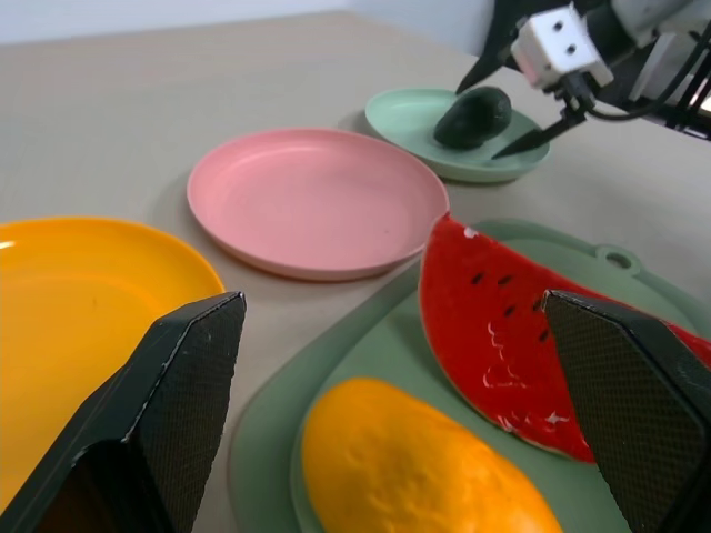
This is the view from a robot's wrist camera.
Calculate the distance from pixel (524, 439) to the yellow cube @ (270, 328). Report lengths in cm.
No yellow cube in this image.

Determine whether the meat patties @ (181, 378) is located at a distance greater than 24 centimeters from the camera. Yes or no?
Can't see any meat patties.

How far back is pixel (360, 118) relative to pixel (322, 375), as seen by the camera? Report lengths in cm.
25 centimeters.

